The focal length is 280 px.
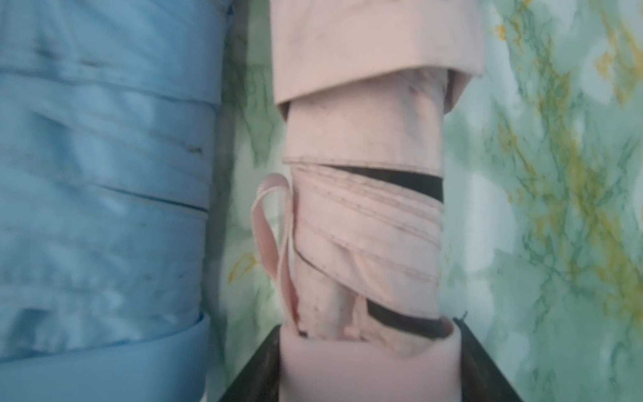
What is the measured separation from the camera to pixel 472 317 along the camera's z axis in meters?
0.10

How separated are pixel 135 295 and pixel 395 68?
3.24 inches

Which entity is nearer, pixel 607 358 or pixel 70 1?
pixel 70 1

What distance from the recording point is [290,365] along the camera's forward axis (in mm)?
79

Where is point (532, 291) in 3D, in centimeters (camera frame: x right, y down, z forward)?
(8.4, 3.4, 10.3)

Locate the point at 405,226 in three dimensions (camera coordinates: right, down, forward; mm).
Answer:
(21, 6, 68)

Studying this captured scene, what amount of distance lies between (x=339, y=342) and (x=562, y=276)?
97 millimetres

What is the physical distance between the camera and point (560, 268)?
0.10m

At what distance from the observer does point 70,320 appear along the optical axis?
0.07m

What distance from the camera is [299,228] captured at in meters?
0.08

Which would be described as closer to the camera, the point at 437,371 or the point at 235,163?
the point at 437,371

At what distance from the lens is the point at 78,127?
0.07 m

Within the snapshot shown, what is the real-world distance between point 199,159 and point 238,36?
51 mm

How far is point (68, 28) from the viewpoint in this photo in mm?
67

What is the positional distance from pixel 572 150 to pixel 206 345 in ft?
0.50

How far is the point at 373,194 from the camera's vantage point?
67 mm

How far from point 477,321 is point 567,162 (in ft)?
0.24

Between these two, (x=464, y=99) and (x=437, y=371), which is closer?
(x=437, y=371)

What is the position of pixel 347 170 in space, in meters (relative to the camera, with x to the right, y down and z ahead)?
(0.007, -0.007, 0.068)

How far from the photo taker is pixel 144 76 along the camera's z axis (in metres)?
0.07
